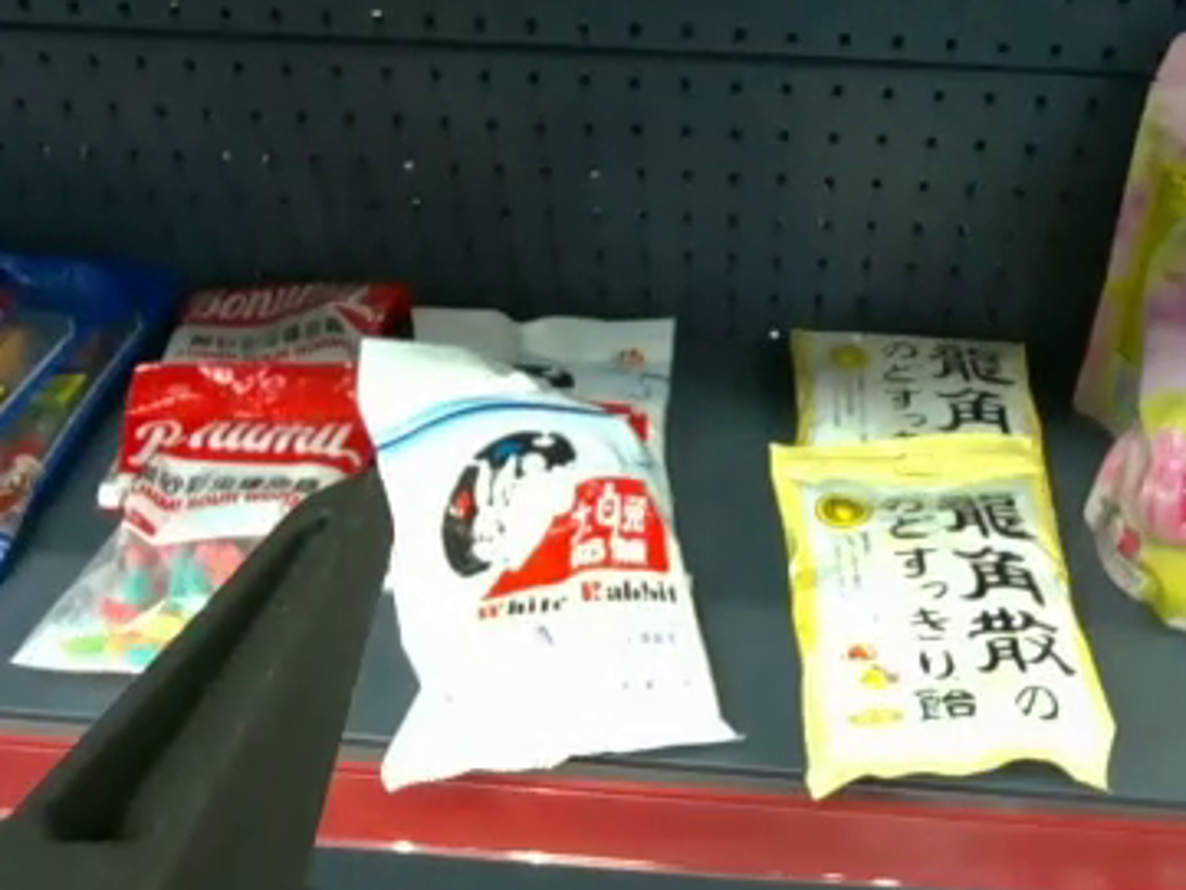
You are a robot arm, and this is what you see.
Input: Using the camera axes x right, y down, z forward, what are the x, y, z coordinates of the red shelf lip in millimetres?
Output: (141, 118, 439)
